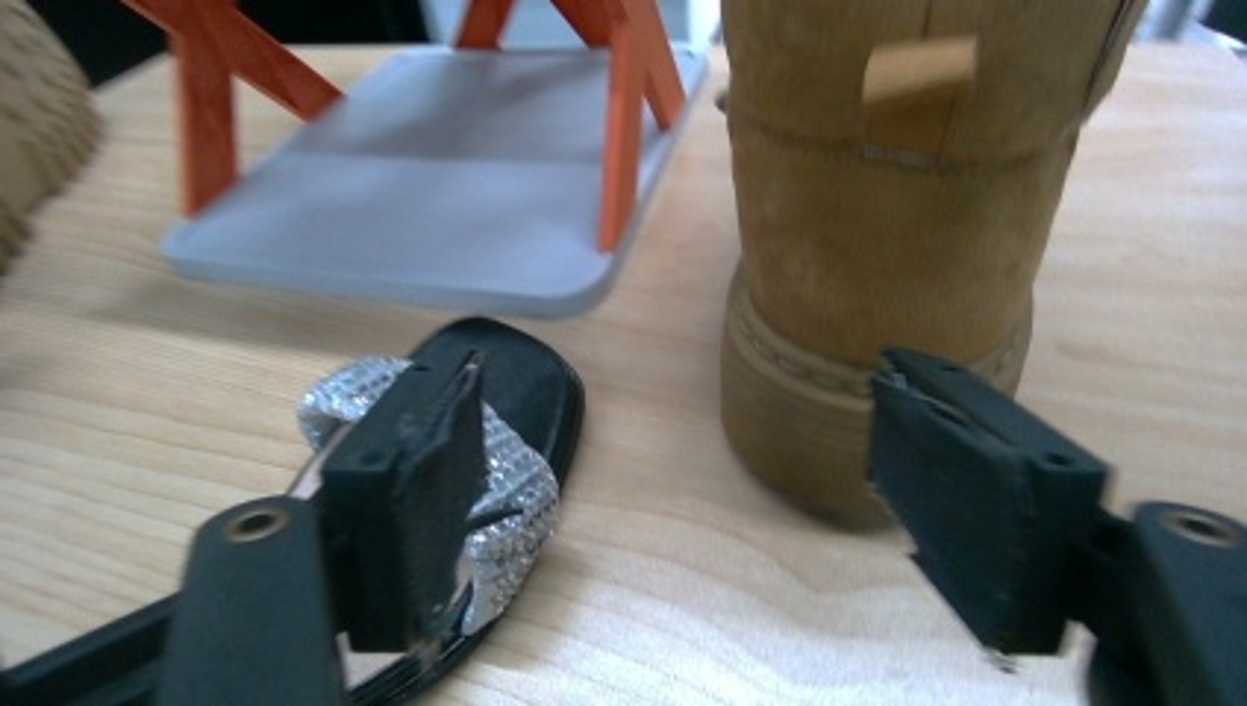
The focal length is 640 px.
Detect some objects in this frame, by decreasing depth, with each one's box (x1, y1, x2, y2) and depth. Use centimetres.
orange wooden stand: [124, 0, 685, 253], 33.6 cm
brown wooden mug: [721, 0, 1144, 524], 13.2 cm

